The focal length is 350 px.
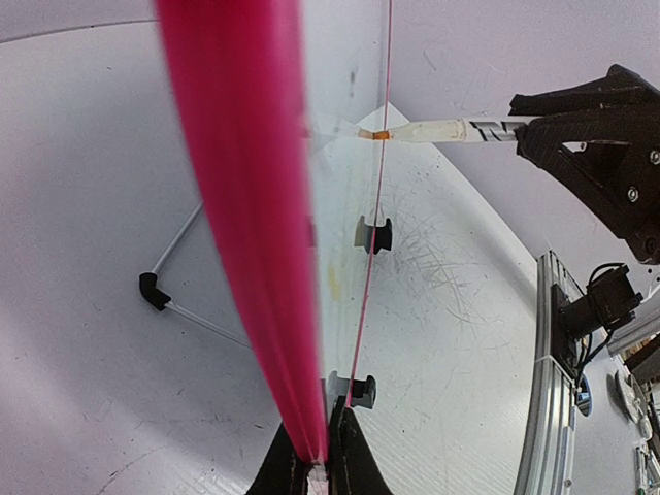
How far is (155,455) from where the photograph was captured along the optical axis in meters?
0.15

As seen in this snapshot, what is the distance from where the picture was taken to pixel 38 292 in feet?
0.53

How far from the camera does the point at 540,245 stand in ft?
2.07

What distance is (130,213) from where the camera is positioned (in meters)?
0.23

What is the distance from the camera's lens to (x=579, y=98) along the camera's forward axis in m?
0.11

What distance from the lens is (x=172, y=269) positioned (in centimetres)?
22.3

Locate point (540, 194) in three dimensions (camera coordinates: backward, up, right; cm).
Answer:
(-59.1, 9.1, 42.9)

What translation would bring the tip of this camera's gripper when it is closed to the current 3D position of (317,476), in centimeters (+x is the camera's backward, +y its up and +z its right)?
(2.6, -0.2, -0.1)

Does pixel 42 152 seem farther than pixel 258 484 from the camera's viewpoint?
Yes

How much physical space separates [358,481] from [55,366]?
0.18m

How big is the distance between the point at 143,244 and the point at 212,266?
52mm

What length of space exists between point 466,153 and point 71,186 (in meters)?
0.65

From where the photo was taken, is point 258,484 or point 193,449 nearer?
point 258,484

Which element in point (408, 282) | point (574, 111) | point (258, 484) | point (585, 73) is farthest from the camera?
point (585, 73)

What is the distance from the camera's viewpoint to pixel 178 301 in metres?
0.21

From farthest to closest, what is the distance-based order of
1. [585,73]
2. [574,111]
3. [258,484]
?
[585,73]
[574,111]
[258,484]

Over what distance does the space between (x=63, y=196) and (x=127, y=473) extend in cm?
18.5

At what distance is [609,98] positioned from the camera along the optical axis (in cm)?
10.7

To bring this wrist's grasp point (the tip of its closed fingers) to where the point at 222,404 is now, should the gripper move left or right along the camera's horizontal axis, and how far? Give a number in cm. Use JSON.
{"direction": "left", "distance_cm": 6.0}

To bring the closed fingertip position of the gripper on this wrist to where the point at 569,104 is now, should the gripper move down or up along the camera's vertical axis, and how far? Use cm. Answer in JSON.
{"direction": "up", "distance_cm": 10.9}

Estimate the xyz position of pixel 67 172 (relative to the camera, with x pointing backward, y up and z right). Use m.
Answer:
(-0.212, 0.051, -0.190)

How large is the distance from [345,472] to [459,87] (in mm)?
668

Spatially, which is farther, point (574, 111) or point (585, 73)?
point (585, 73)

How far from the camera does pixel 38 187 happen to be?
19.2cm

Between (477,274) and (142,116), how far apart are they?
43.7cm

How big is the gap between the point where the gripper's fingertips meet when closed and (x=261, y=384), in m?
0.13

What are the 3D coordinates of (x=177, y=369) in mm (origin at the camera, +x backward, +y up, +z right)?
(-187, -76, -85)
